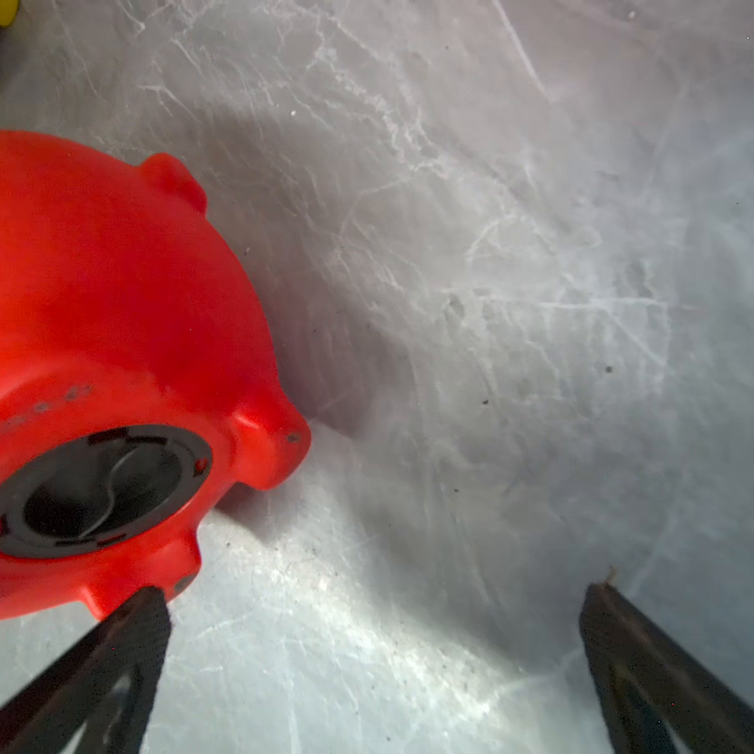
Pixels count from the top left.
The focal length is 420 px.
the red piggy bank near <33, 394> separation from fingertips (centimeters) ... 8
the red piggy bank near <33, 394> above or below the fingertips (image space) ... above
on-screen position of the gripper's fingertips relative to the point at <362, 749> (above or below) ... above
